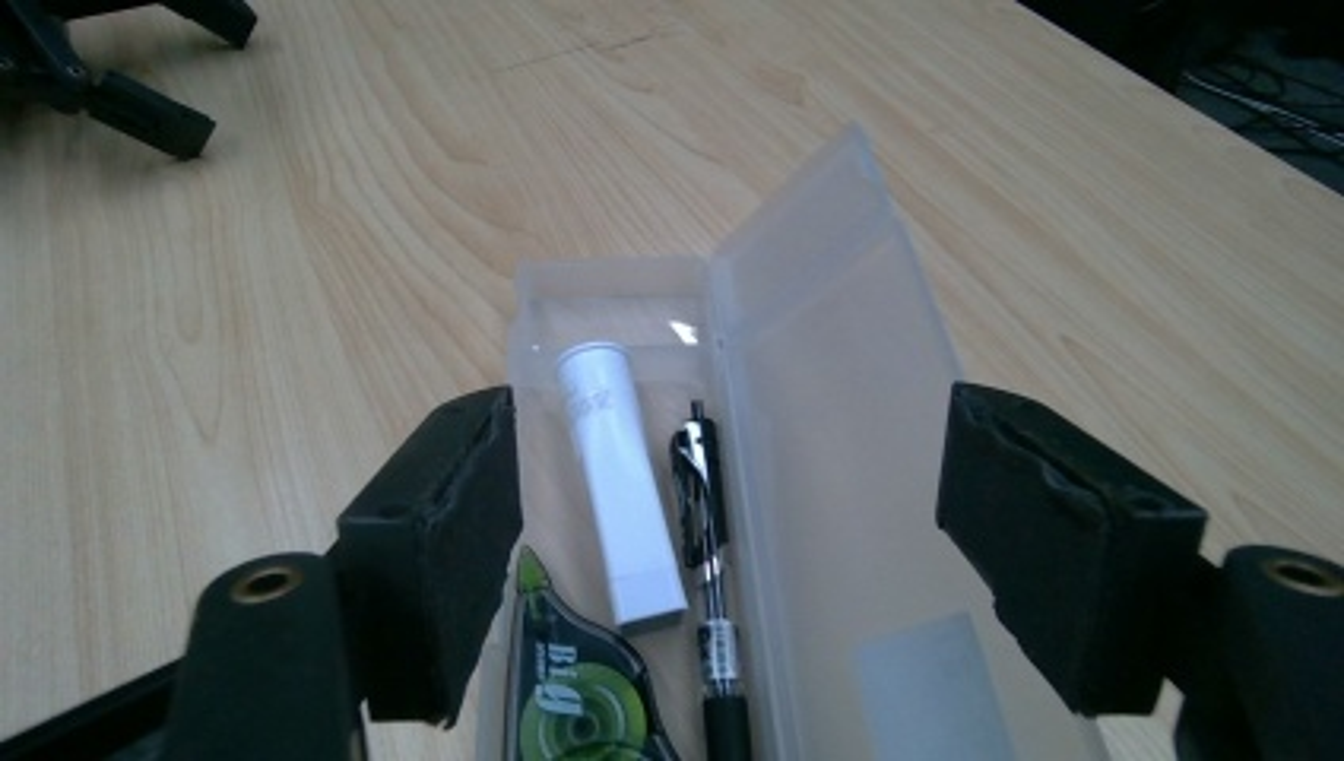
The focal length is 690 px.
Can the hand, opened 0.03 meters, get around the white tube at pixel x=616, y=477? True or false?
true
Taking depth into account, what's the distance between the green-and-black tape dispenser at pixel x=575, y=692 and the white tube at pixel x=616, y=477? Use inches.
~2.3 inches
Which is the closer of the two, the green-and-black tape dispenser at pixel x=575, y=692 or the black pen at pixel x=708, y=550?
the green-and-black tape dispenser
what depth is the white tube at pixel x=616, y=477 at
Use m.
~0.202 meters
